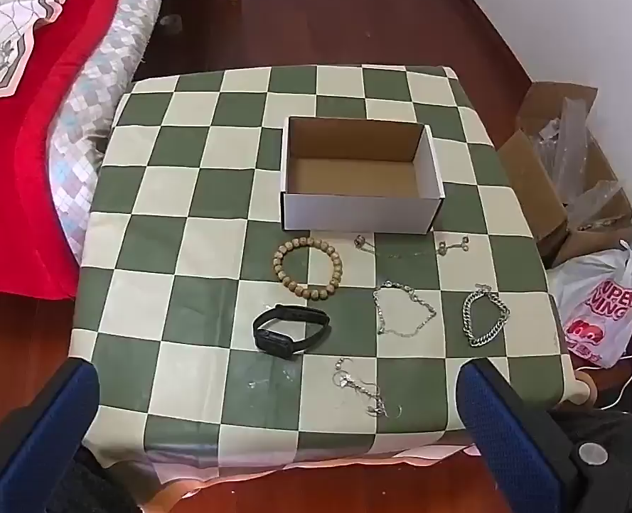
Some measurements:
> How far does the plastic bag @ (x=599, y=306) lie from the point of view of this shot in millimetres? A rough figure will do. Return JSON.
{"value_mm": 766}
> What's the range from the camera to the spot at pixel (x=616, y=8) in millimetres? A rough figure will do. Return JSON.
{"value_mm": 776}
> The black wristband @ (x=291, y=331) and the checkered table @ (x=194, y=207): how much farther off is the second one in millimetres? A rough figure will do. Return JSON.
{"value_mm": 70}
